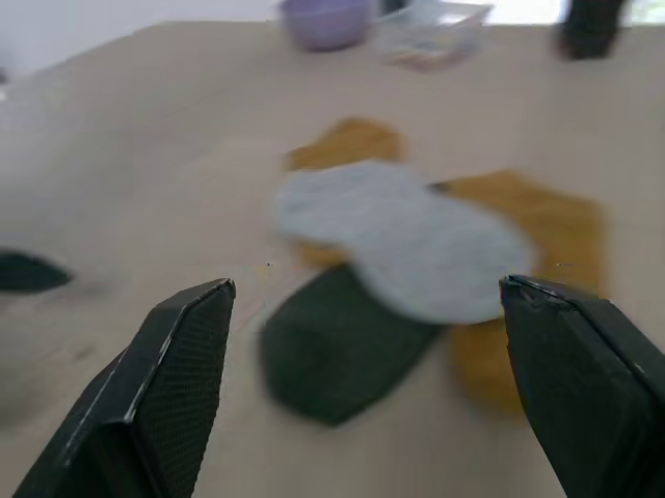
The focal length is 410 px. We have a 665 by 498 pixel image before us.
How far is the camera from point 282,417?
0.572 feet

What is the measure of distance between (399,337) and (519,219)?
0.10 m

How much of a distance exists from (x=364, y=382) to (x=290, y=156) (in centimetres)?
20.6

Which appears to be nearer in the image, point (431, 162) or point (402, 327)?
point (402, 327)

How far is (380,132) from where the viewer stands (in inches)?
13.01

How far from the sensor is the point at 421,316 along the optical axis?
0.638 ft

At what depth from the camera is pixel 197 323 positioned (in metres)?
0.08

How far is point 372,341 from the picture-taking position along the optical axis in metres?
0.19

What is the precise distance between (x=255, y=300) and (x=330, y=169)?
112mm

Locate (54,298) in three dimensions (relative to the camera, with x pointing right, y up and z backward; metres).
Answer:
(-0.171, -0.031, -0.254)

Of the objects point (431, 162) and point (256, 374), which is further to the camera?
point (431, 162)

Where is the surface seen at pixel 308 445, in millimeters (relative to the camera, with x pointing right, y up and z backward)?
(-8, -79, -163)

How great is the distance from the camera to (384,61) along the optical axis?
1.541 ft

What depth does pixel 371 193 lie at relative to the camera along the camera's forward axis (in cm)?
25.6

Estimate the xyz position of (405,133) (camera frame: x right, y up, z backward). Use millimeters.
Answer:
(65, 96, -339)

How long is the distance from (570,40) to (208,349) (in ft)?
1.49

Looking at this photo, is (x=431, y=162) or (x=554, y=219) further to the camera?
(x=431, y=162)

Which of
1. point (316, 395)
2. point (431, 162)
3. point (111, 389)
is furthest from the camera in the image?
point (431, 162)

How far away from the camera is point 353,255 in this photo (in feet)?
0.75

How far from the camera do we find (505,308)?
0.10 metres

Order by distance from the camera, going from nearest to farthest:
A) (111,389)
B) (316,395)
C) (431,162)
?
(111,389) < (316,395) < (431,162)

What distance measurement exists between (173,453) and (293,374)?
4.91 inches
